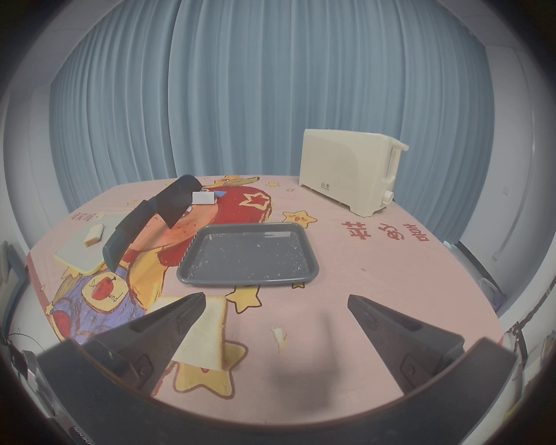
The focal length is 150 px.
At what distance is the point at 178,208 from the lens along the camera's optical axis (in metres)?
0.256

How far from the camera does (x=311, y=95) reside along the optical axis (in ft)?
2.305

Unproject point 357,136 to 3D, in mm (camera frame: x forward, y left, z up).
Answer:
(232, -146, 158)

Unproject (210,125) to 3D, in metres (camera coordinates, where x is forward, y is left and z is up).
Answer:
(0.826, 0.439, 0.636)

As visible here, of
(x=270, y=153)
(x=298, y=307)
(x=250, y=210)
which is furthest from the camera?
(x=270, y=153)

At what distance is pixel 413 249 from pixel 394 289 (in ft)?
0.349

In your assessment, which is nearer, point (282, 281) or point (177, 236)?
point (282, 281)

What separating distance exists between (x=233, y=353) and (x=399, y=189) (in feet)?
4.527

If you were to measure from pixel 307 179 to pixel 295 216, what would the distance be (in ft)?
0.522

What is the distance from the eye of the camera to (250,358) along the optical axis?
0.290ft

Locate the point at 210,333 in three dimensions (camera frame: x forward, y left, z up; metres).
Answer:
(0.103, 0.056, -0.093)

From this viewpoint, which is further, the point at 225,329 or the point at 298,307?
the point at 298,307

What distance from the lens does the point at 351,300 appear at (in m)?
0.089

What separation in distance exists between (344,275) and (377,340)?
101 mm

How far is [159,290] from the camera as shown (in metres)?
0.129

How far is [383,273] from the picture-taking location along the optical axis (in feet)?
0.517

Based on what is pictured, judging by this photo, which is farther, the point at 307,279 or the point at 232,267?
the point at 232,267

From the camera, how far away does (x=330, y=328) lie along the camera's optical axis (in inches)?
4.29

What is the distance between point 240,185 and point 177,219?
21.3 centimetres

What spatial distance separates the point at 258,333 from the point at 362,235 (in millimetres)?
206

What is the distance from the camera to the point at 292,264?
17.2cm

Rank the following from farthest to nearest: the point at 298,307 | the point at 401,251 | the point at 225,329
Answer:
the point at 401,251
the point at 298,307
the point at 225,329

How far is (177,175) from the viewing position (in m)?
0.944
